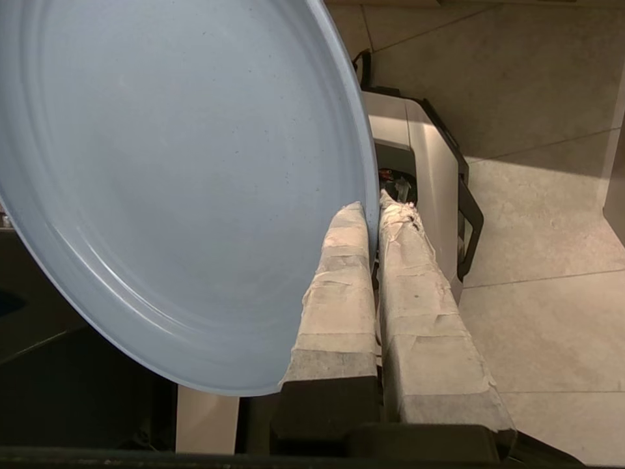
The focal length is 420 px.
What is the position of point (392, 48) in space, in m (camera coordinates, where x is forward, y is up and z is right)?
(1.046, 0.466, 0.202)

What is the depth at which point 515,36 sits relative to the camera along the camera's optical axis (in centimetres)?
91.7

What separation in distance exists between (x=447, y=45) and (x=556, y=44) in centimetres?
23.6

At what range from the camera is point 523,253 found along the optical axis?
1.06 meters

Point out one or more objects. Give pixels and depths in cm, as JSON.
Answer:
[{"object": "blue dish", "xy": [161, 182], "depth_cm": 19.9}]

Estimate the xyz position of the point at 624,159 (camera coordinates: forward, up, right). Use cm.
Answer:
(78.9, 14.8, 61.3)

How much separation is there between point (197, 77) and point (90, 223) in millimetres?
106

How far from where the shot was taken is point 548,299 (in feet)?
3.51

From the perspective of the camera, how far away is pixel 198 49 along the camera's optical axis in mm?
159

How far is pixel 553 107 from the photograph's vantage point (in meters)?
0.93

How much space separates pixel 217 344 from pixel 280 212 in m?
0.08

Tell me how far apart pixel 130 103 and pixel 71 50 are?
0.03 metres

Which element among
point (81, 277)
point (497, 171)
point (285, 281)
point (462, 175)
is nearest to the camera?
point (285, 281)

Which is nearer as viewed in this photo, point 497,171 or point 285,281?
point 285,281

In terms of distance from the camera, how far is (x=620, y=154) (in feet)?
2.72

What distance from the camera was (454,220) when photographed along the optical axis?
88.4 centimetres

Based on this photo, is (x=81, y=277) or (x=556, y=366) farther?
(x=556, y=366)

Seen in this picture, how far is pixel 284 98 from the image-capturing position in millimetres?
151
